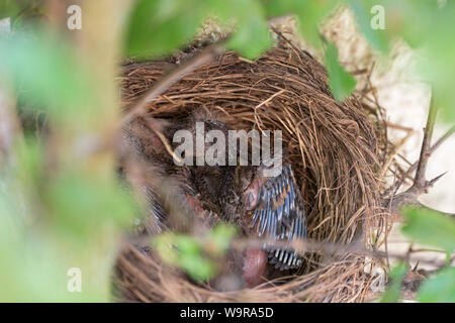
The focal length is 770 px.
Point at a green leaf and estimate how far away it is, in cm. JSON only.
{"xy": [87, 202], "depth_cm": 20.7}
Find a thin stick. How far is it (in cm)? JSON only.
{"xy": [170, 81], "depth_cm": 29.2}
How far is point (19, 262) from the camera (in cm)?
20.2
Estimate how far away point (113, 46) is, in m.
0.23
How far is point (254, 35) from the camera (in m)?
0.24
